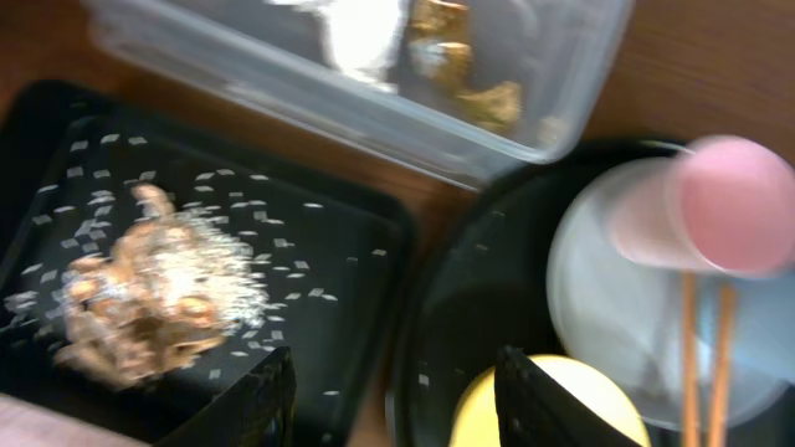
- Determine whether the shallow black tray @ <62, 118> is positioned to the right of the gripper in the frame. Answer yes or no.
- no
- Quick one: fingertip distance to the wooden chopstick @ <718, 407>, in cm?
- approximately 28.4 centimeters
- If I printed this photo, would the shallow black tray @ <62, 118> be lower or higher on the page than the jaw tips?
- higher
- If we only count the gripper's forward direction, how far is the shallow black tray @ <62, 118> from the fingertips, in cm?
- approximately 21.3 centimeters
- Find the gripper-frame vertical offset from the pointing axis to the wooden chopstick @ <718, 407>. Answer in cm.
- down by 15.2 centimeters
